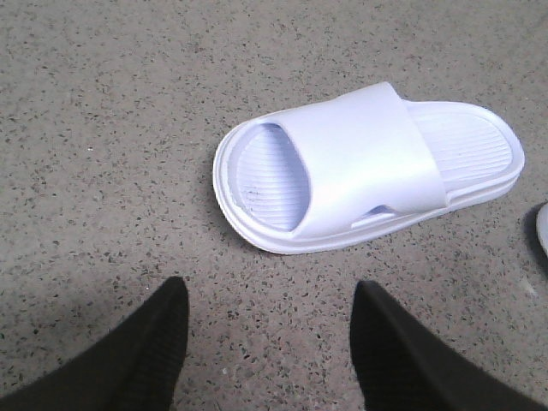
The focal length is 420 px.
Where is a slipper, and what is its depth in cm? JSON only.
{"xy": [337, 173], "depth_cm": 23.2}
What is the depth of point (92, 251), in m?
0.225
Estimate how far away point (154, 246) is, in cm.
23.5
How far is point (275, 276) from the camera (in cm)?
24.7
